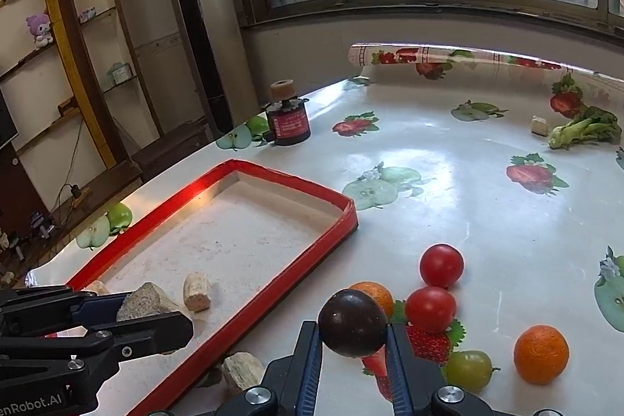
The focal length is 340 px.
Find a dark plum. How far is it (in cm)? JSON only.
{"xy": [353, 322], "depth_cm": 11.2}
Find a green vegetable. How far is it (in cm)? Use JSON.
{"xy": [586, 126], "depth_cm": 36.7}
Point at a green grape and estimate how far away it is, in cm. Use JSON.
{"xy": [469, 369], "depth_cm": 17.6}
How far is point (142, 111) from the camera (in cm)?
169.9
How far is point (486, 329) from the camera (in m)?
0.21
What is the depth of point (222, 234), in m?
0.33
